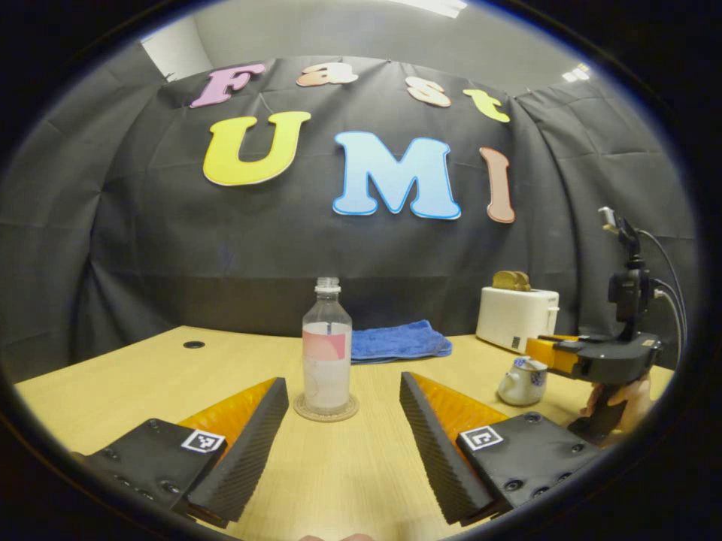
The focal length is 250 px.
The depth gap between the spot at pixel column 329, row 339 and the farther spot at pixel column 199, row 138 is 0.310m.
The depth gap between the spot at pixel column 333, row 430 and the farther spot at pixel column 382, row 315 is 0.424m.
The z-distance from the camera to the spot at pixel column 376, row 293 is 0.666m.
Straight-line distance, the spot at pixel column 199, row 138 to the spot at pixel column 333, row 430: 1.016m.
